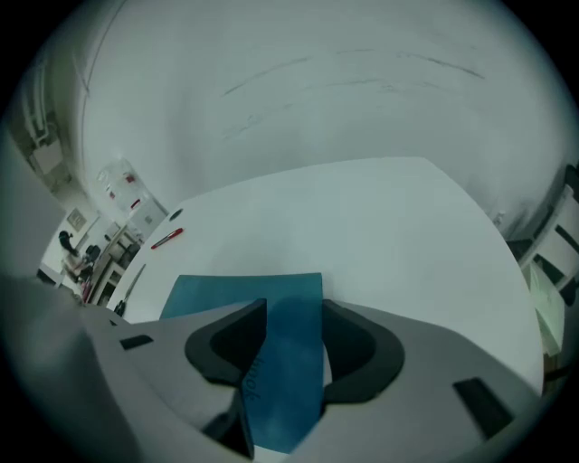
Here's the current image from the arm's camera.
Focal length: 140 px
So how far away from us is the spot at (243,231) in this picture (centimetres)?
Estimated at 21.9 cm.
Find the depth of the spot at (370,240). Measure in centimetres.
That's 14.3 cm.
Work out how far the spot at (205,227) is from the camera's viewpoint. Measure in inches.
Its depth is about 10.6 in.
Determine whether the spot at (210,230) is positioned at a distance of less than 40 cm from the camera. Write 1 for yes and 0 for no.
1
